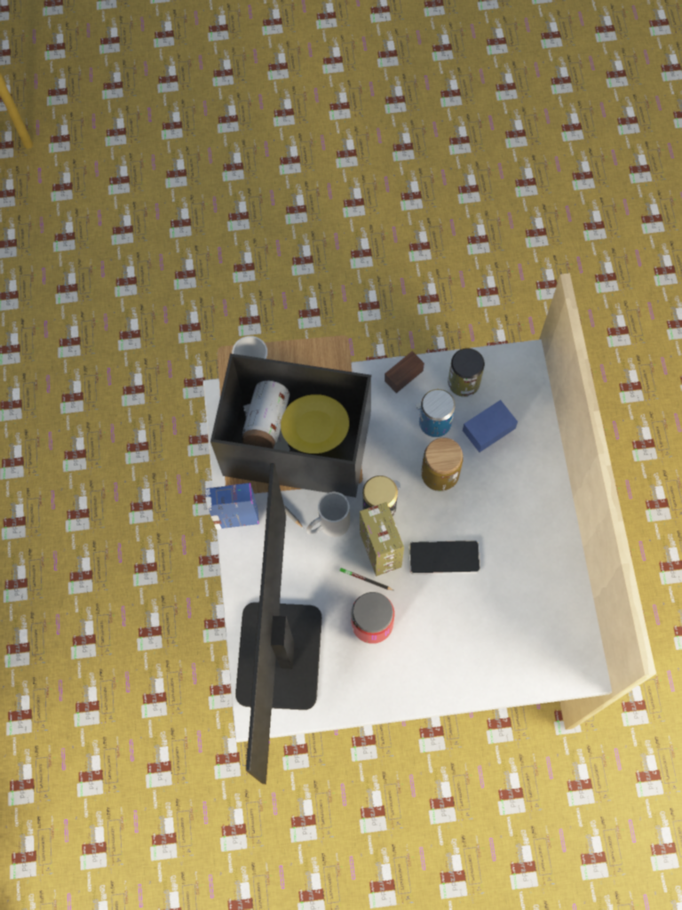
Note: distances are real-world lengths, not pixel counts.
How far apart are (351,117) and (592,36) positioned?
824mm

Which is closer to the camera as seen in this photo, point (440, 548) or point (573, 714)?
point (440, 548)

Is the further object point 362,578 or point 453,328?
point 453,328

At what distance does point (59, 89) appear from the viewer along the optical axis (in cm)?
364.0

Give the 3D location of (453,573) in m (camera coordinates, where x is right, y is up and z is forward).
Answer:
(0.240, -0.253, 2.462)

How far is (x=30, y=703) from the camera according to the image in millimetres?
2994

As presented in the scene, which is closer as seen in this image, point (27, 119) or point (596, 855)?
point (596, 855)

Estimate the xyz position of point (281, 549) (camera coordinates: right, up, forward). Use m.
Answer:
(-0.119, -0.188, 2.293)

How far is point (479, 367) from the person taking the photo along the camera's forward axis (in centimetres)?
250.9

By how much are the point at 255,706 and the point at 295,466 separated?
0.62 m

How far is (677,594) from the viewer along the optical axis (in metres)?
3.06

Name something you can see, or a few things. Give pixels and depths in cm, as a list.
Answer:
- plate (314, 424): 245.1 cm
- block (404, 371): 258.0 cm

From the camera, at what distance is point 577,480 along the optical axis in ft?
8.05

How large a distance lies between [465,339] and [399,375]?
0.79 m

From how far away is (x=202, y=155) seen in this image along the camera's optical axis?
354.7cm

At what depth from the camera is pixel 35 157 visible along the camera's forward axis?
3.56 meters

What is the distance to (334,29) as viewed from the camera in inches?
145.51

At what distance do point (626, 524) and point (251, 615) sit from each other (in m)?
1.19
